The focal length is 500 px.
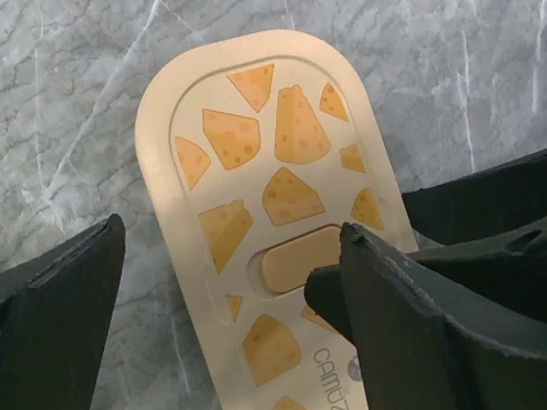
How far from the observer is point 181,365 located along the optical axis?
0.199 m

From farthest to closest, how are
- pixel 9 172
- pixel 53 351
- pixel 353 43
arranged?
pixel 353 43 → pixel 9 172 → pixel 53 351

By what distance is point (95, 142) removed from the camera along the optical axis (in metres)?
0.190

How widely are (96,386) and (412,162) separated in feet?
0.541

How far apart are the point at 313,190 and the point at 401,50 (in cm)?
8.6

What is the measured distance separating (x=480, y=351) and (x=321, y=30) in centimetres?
18.6

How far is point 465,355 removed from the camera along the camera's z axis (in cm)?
6.9

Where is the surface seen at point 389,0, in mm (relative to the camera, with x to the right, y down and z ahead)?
(56, -98, 237)

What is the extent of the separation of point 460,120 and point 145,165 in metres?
0.155

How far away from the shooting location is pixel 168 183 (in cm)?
18.9

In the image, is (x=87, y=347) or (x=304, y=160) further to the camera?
(x=304, y=160)

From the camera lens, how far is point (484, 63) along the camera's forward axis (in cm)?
25.4

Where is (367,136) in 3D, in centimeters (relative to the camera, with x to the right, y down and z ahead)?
(4.1, -3.0, 21.8)

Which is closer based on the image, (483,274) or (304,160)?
(483,274)

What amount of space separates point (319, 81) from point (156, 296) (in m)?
0.110

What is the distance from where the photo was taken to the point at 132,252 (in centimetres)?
19.4

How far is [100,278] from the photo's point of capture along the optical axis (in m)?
0.129

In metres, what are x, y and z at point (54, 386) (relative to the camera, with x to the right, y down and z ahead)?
(-0.044, 0.037, 0.102)

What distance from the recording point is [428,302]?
0.090 metres

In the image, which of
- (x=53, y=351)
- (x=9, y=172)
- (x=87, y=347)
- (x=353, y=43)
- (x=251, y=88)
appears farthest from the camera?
(x=353, y=43)

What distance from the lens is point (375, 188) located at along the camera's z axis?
0.716ft

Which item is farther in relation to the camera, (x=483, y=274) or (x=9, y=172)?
(x=9, y=172)

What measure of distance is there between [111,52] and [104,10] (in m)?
0.017
